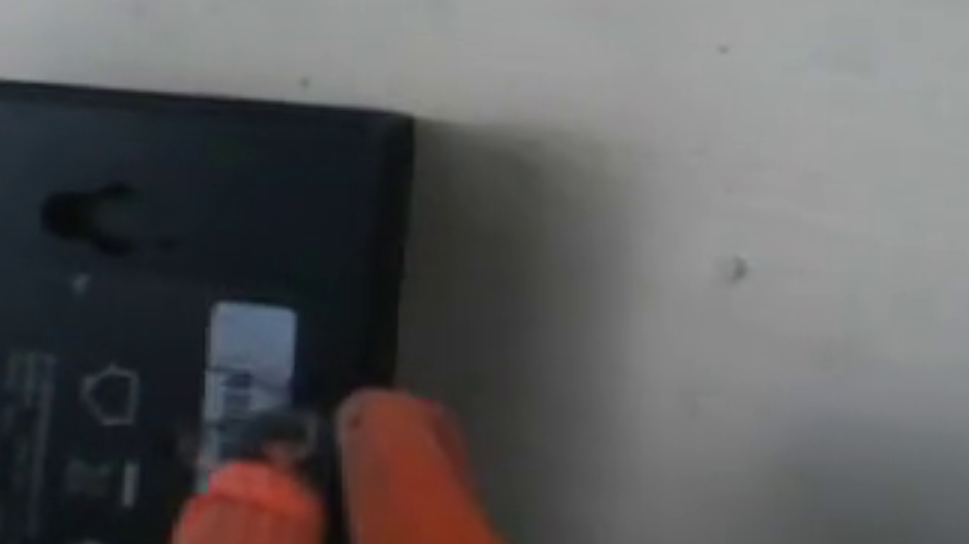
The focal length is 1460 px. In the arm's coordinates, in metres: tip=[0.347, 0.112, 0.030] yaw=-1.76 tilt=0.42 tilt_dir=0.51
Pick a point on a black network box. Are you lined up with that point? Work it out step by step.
Black network box: pixel (129, 272)
Spot straight below the gripper: (450, 390)
Offset right in the image ≈ -0.028 m
Offset up in the image ≈ 0.015 m
Image right, in the arm's axes = (cos(yaw), sin(yaw)) = (cos(-1.76), sin(-1.76)) = (-0.188, -0.982)
Image up, in the arm's axes = (-sin(yaw), cos(yaw)) = (0.982, -0.188)
Move = offset right * image right + offset up * image up = -0.028 * (-0.188, -0.982) + 0.015 * (0.982, -0.188) = (0.020, 0.025) m
Goal = tip + move = (0.347, 0.112) + (0.020, 0.025) = (0.367, 0.137) m
Length of the move = sqrt(0.020^2 + 0.025^2) = 0.032 m
Lined up (within 0.02 m)? 0.032 >= 0.02, so no
